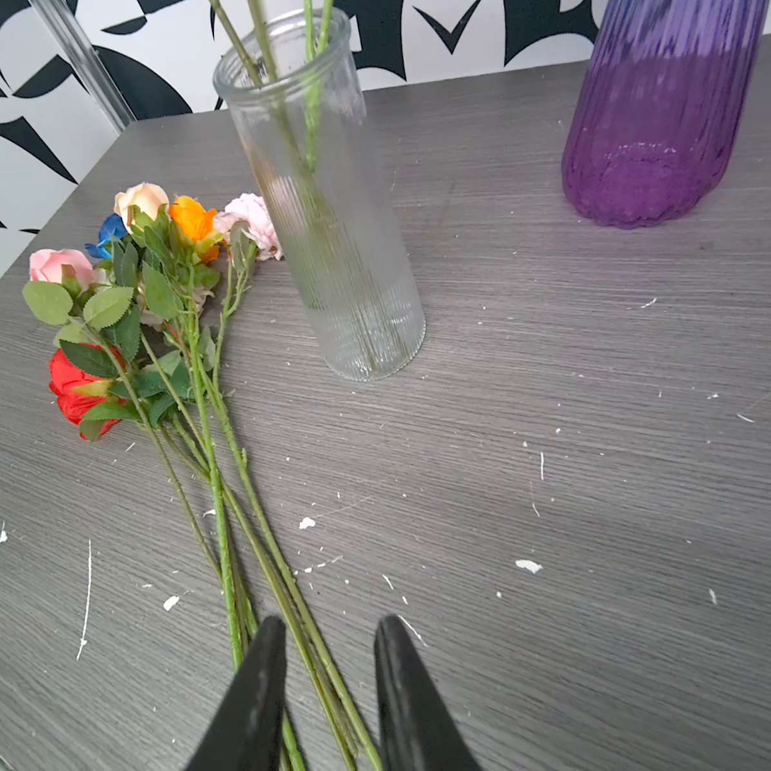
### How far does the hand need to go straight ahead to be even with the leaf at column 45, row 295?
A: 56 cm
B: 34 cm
B

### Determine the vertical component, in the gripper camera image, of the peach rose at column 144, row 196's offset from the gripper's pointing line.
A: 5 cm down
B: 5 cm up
B

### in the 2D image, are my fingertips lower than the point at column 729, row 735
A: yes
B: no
B

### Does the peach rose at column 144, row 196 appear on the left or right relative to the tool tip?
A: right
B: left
B

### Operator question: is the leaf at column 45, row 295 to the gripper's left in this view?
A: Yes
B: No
A

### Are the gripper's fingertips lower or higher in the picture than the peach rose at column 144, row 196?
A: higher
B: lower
B

